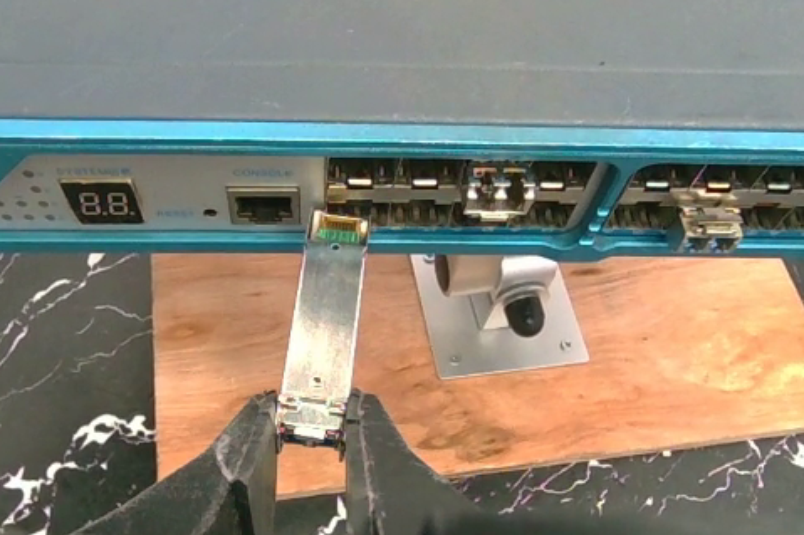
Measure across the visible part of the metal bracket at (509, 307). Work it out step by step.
Physical size ≈ 9.7 cm
Edges: (426, 317), (569, 301)
Size in the image = √((569 − 426)² + (317 − 301)²) = 144 px
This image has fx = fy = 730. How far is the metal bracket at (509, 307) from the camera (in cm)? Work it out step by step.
Depth = focal length × physical size / size in the image = 730 × 9.7 / 144 = 49.2 cm
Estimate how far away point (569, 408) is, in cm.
44.8
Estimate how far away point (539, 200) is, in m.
0.16
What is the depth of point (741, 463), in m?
0.45
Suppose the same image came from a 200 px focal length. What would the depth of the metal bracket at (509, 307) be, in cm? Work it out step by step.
Depth = focal length × physical size / size in the image = 200 × 9.7 / 144 = 13.5 cm
